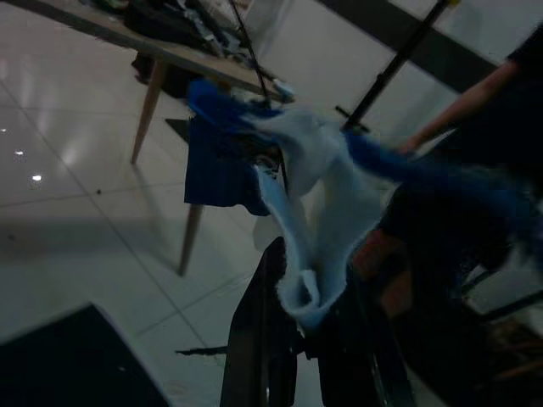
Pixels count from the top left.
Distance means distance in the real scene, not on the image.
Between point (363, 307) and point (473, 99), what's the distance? ~1196 mm
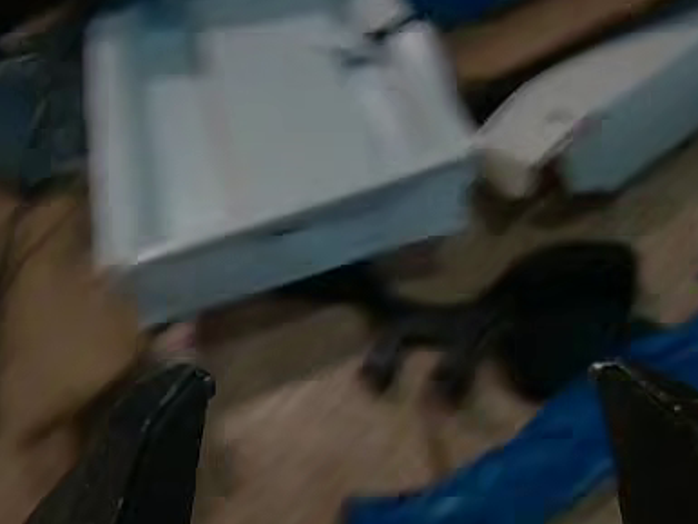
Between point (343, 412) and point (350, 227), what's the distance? ~51 mm
